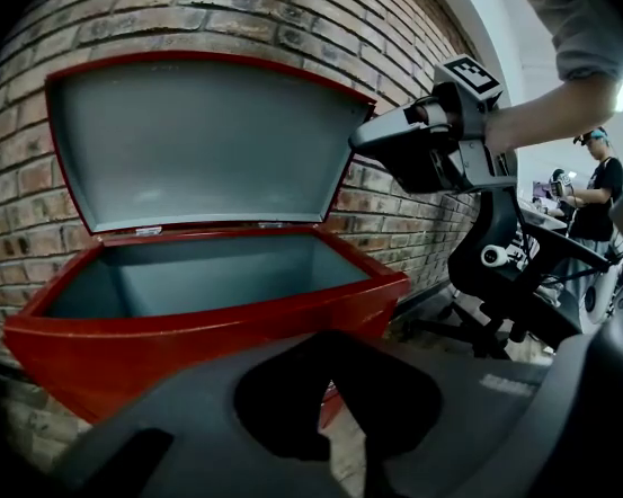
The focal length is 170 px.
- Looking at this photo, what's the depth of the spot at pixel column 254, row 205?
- 248mm
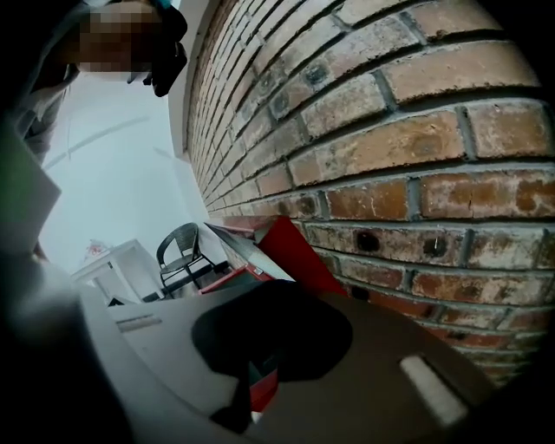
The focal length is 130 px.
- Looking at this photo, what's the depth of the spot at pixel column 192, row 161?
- 1079mm
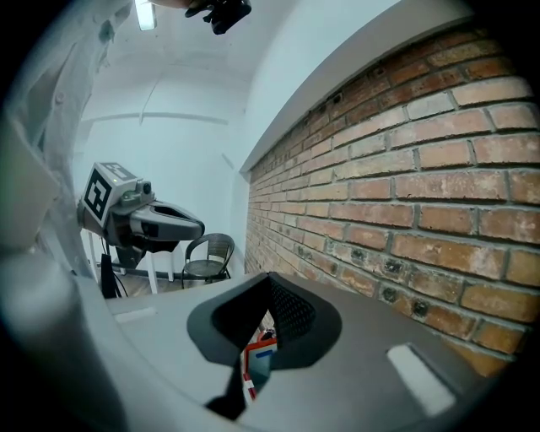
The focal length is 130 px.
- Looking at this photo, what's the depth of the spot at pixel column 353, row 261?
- 293mm
